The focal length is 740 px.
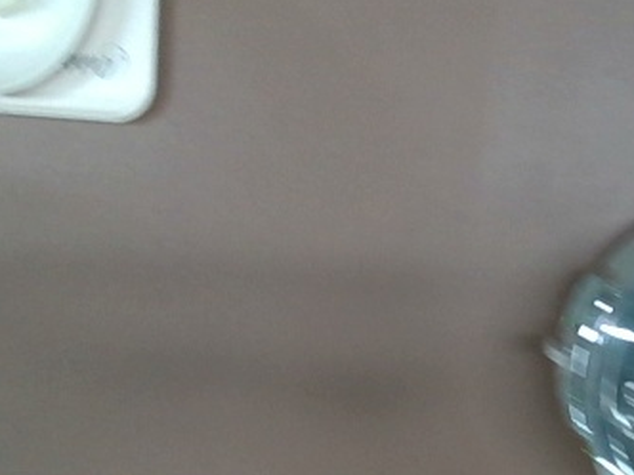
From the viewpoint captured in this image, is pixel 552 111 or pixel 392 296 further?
pixel 392 296

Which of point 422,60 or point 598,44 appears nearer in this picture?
point 598,44

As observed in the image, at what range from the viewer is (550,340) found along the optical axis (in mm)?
579

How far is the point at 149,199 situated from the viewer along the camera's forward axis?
0.67 metres

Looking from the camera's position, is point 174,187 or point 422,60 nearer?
point 422,60

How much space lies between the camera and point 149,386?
0.68 metres

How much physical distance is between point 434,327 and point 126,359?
10.90 inches

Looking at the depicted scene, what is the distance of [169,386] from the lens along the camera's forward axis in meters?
0.67

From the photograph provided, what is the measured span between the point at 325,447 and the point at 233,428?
0.08 metres

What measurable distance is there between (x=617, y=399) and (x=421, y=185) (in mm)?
236

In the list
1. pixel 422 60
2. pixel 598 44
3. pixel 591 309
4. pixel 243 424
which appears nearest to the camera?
pixel 591 309

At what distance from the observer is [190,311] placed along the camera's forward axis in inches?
26.11

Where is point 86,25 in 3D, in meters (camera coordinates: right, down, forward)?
(-0.189, -0.176, 0.670)

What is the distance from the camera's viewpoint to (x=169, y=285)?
66.7 centimetres

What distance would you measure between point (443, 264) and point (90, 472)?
37.8 centimetres

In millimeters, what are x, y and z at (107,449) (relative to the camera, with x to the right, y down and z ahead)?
(-188, 193, 692)

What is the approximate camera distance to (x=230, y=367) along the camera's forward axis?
657 mm

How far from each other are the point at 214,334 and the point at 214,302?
0.03 meters

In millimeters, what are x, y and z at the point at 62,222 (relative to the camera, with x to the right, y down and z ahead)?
(-220, -12, 690)

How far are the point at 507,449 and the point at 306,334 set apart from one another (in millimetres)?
196

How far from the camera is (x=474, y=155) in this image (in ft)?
1.94

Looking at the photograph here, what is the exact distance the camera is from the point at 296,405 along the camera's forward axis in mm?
642

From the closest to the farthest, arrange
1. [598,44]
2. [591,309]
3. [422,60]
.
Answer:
[591,309] < [598,44] < [422,60]
